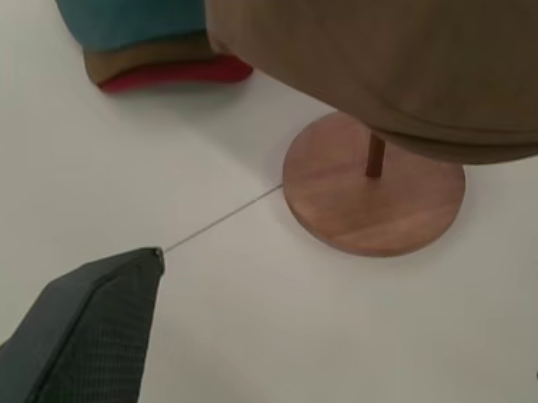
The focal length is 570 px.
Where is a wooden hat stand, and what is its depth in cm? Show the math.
Position in the image: (370, 197)
Endpoints: (285, 157), (447, 228)
Apparent size = sqrt((447 - 285)^2 + (228 - 157)^2) = 177 px
Actual size ≈ 13.0 cm
Depth = focal length * actual size / apparent size = 570 * 13.0 / 177 = 41.9 cm
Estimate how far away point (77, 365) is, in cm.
6.8
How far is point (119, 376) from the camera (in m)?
0.082
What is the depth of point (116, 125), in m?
0.459
